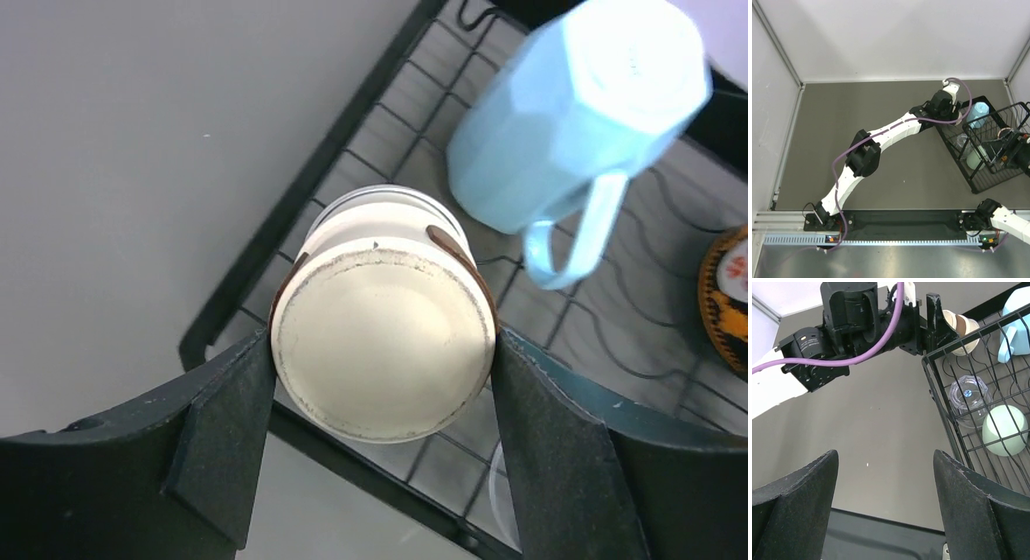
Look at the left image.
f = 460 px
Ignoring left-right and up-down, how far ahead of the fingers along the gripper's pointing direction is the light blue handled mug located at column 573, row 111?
0.076 meters

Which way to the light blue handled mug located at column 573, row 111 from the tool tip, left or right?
Right

